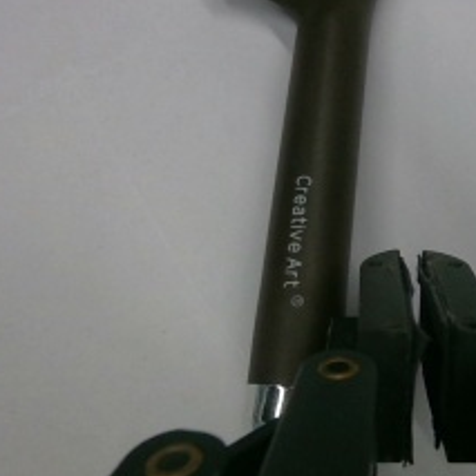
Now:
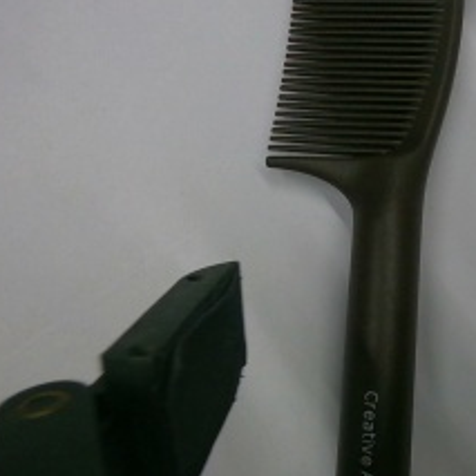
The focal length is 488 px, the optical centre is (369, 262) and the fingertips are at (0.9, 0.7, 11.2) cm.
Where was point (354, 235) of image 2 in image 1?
[295, 51]
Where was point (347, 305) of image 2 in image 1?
[284, 111]
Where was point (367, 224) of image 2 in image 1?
[310, 34]
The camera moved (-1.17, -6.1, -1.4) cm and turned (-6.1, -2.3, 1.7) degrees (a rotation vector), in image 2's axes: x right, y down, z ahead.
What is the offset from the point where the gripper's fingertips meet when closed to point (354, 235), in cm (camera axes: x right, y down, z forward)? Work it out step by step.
In image 1: (295, 51)
Lens distortion: small
Corrected for the turn = (295, 51) rotated by (6.1, 2.3, -1.7) degrees = (304, -10)
Parallax in y = -10 - 235 = -245 px
Pixels from centre = -10 - 262 = -272 px
Depth = (focal length * move down - pixels from centre * move ahead) / parallax = (488 * (-6.1) - (-272) * (-1.4)) / (-245) = (-2976.8 - 380.8) / (-245) = -3357.6 / (-245) = 13.7 cm
Right of the camera = (x - centre x) * depth / focal length = (354 - 369) * 13.7 / 488 = -0.4 cm
Down from the camera = (y - centre y) * depth / focal length = (235 - 262) * 13.7 / 488 = -0.8 cm
From the fingertips = (right, down, depth) - fingertips = (-0.4, -0.8, 13.7) - (0.9, 0.7, 11.2) = (-1.3, -1.5, 2.5) cm
Between the fingers? no
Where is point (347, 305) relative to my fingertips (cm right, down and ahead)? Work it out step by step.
In image 1: (284, 111)
Lens distortion: small
Corrected for the turn = (284, 111) rotated by (6.1, 2.3, -1.7) degrees = (296, 56)
Parallax in y = 56 - 305 = -249 px
Pixels from centre = 56 - 262 = -206 px
Depth = (focal length * move down - pixels from centre * move ahead) / parallax = (488 * (-6.1) - (-206) * (-1.4)) / (-249) = (-2976.8 - 288.4) / (-249) = -3265.2 / (-249) = 13.1 cm
Right of the camera = (x - centre x) * depth / focal length = (347 - 369) * 13.1 / 488 = -0.6 cm
Down from the camera = (y - centre y) * depth / focal length = (305 - 262) * 13.1 / 488 = 1.2 cm
From the fingertips = (right, down, depth) - fingertips = (-0.6, 1.2, 13.1) - (0.9, 0.7, 11.2) = (-1.5, 0.5, 1.9) cm
Between the fingers? no
